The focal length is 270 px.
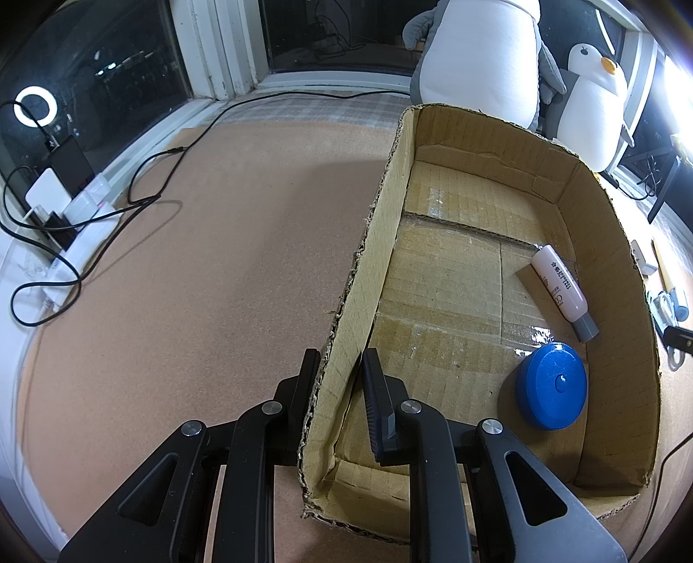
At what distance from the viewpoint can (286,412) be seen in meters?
0.076

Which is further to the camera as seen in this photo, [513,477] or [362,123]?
[362,123]

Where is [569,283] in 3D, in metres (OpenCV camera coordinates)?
(0.150, -0.003, 0.127)

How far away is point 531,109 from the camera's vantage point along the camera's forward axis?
211 mm

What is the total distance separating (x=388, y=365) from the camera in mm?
129

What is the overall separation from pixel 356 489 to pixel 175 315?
0.151m

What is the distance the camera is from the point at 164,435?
11.4cm

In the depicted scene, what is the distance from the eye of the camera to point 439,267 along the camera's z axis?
0.526 feet

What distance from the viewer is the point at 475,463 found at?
0.199ft

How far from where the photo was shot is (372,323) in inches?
5.49

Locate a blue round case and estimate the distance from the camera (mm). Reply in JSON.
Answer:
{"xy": [552, 385], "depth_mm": 99}

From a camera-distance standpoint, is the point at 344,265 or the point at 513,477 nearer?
the point at 513,477

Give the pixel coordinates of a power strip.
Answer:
(94, 237)

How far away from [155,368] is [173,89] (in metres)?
0.469

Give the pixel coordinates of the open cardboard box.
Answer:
[372,242]

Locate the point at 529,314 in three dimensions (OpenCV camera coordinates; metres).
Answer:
(0.120, 0.017, 0.139)

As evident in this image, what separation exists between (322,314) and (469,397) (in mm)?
94

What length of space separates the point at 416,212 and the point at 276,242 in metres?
0.102

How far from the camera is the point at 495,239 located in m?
0.170

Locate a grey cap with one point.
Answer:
(585, 328)

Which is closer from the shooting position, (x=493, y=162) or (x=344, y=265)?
(x=344, y=265)
